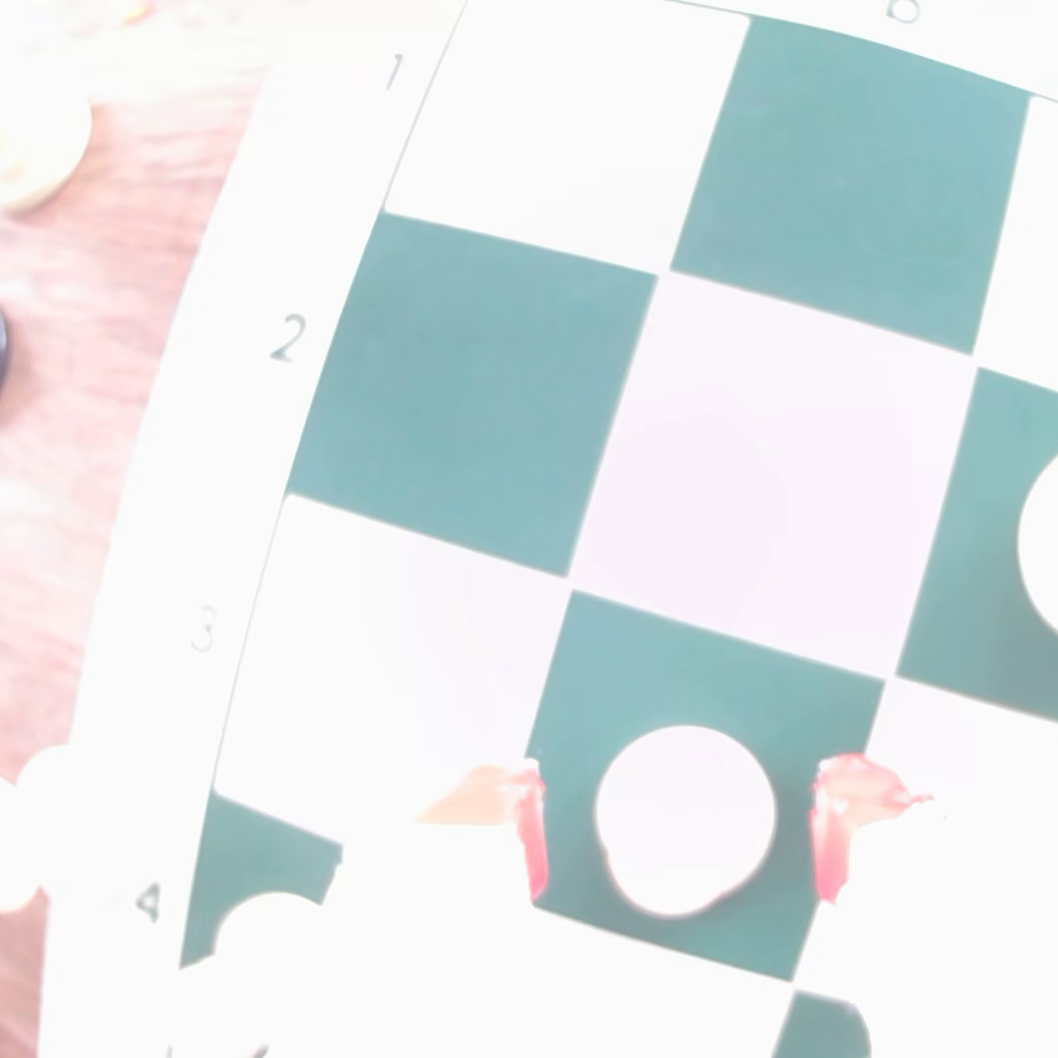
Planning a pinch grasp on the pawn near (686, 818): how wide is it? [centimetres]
I'd estimate 2.0 cm.

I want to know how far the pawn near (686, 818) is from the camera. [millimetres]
It's roughly 128 mm from the lens.

